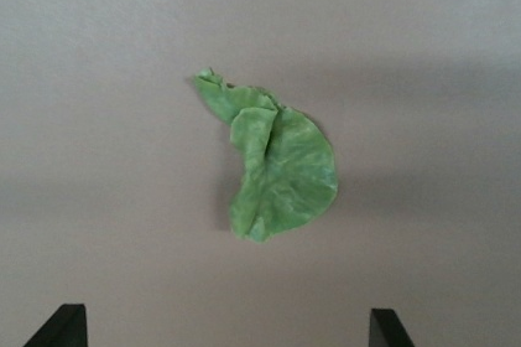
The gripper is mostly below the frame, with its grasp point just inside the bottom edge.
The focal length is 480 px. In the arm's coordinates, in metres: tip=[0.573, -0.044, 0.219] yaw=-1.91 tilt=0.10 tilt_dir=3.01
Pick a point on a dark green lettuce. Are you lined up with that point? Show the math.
Dark green lettuce: pixel (274, 162)
Spot straight below the gripper: (239, 177)
Error right in the picture ≈ 0.027 m
Error up in the picture ≈ 0.011 m
Picture right, in the arm's axes = (cos(yaw), sin(yaw)) = (cos(-1.91), sin(-1.91)) = (-0.333, -0.943)
Picture up, in the arm's axes = (-sin(yaw), cos(yaw)) = (0.943, -0.333)
Move = error right × picture right + error up × picture up = 0.027 × (-0.333, -0.943) + 0.011 × (0.943, -0.333) = (0.001, -0.029) m
Goal = tip + move = (0.573, -0.044) + (0.001, -0.029) = (0.574, -0.073) m
Distance to move = √(0.001² + (-0.029)²) = 0.029 m
Lined up (within 0.02 m)? 0.029 ≥ 0.02, so no
